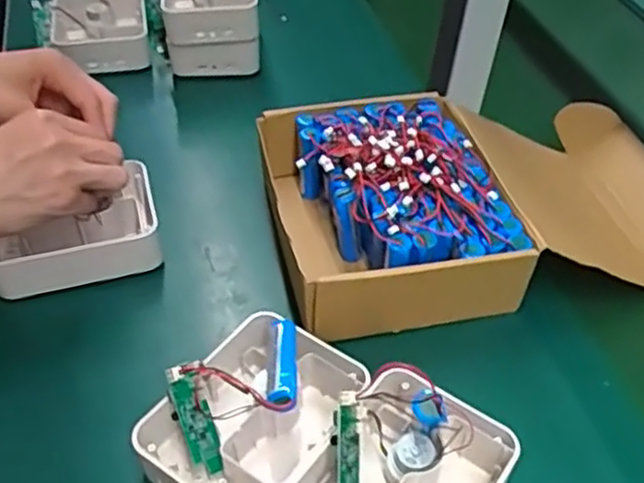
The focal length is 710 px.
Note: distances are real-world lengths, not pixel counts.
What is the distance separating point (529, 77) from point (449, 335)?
0.902 feet

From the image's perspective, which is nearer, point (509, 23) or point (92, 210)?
point (92, 210)

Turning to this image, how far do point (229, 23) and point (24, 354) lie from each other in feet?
1.224

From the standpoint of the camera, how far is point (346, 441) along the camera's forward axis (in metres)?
0.413

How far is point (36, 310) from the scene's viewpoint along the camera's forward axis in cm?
55.3

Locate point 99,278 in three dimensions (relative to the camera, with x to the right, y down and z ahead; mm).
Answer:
(-171, 29, 560)

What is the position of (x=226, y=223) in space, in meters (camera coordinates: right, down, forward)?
(-0.082, -0.015, 0.615)

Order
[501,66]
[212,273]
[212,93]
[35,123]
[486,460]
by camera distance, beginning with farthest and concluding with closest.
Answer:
[212,93], [501,66], [212,273], [35,123], [486,460]

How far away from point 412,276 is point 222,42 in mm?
379

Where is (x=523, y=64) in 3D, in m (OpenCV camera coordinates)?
(0.187, -0.163, 0.650)

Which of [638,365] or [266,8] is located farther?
[266,8]

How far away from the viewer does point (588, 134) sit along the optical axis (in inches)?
27.95

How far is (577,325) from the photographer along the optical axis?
1.795ft

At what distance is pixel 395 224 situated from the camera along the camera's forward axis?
516mm

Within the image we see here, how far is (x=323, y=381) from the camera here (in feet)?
1.592

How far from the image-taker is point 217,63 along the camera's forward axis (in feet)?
2.506

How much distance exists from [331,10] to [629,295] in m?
0.543

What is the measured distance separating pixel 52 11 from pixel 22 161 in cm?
37.1

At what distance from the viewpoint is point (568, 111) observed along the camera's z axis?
27.46 inches

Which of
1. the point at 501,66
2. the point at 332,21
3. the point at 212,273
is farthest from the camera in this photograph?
the point at 332,21

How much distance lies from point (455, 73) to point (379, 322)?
252 millimetres

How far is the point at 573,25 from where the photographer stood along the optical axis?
106.3cm

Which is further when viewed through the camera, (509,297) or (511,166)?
(511,166)
